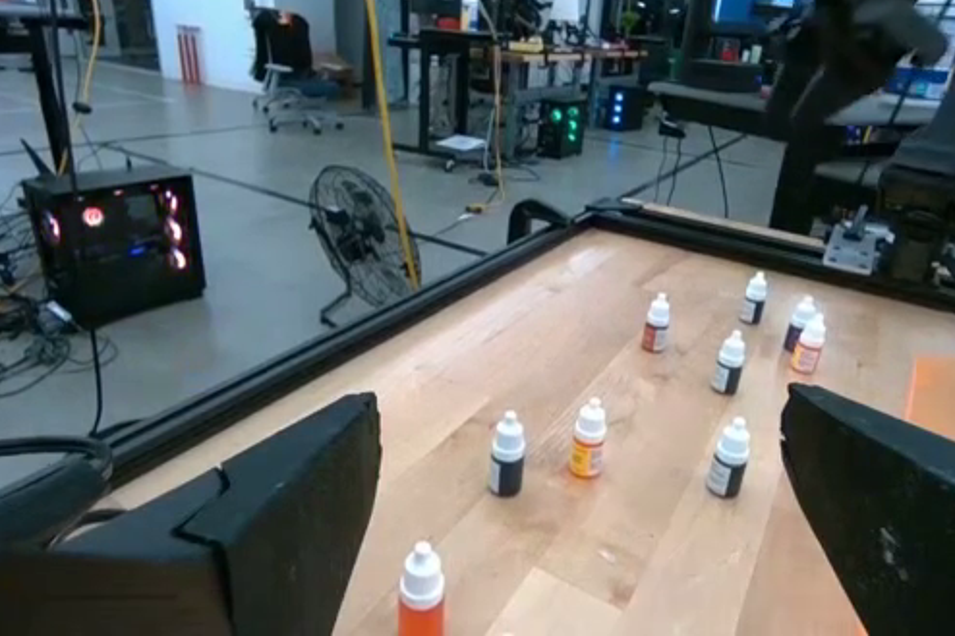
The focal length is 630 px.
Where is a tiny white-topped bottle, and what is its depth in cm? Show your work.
Pixel: (731, 358)
Edges: (722, 393), (737, 331)
Size in pixels = sqrt((737 - 722)**2 + (393 - 331)**2) = 64 px
Real size ~ 4.8 cm
Distance = focal length * real size / size in pixels = 630 * 4.8 / 64 = 47.2 cm
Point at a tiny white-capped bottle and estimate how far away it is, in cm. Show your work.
Pixel: (731, 459)
Edges: (719, 496), (742, 418)
Size in pixels = sqrt((742 - 719)**2 + (496 - 418)**2) = 81 px
Real size ~ 4.8 cm
Distance = focal length * real size / size in pixels = 630 * 4.8 / 81 = 37.3 cm
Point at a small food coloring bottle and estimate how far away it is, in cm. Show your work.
Pixel: (588, 426)
Edges: (584, 477), (593, 398)
Size in pixels = sqrt((593 - 584)**2 + (477 - 398)**2) = 80 px
Real size ~ 4.7 cm
Distance = focal length * real size / size in pixels = 630 * 4.7 / 80 = 37.0 cm
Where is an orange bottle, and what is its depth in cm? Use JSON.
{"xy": [422, 586], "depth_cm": 25.2}
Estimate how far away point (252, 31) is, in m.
4.820
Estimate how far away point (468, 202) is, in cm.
334.6
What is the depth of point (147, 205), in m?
2.021
